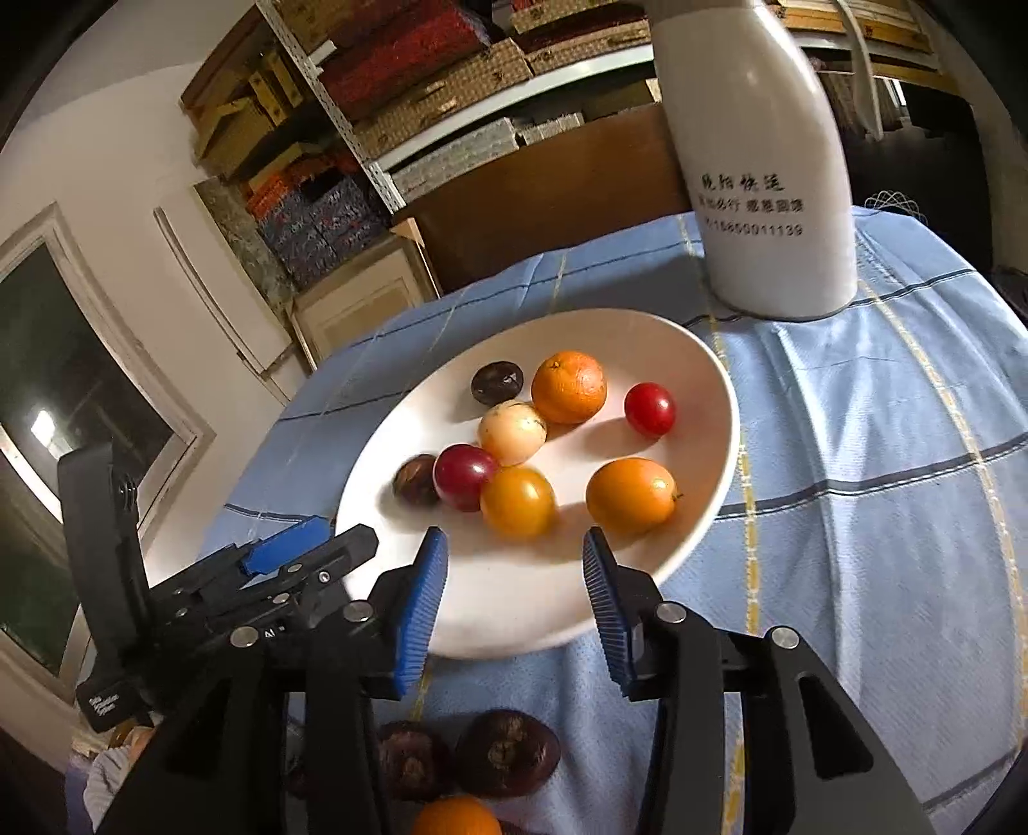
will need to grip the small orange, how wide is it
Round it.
0.04 m
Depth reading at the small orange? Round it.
0.19 m
